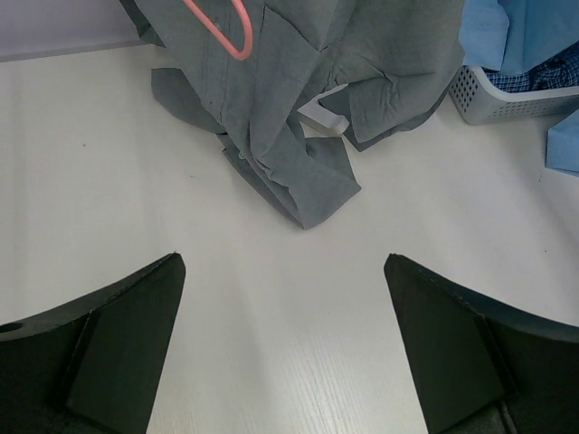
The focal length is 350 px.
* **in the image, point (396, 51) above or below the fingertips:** above
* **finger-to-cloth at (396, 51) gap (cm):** 27.4
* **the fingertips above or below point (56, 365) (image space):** above
